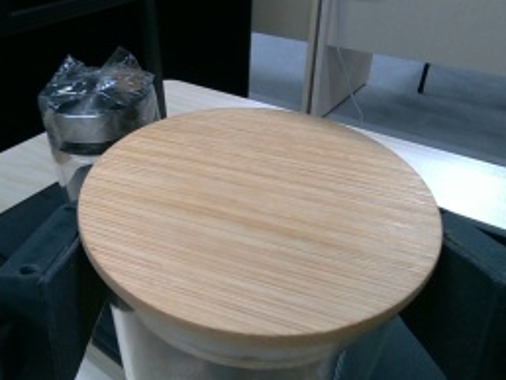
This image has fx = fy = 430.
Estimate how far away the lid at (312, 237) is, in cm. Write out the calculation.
Real size ≈ 5.2 cm
Edges: (83, 237), (440, 237)
Size in pixels = 440 - 83 = 357 px
Depth = focal length × real size / size in pixels = 430 × 5.2 / 357 = 6.3 cm
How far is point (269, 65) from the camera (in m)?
2.341
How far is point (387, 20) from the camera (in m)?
1.434
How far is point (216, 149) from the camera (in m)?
0.081
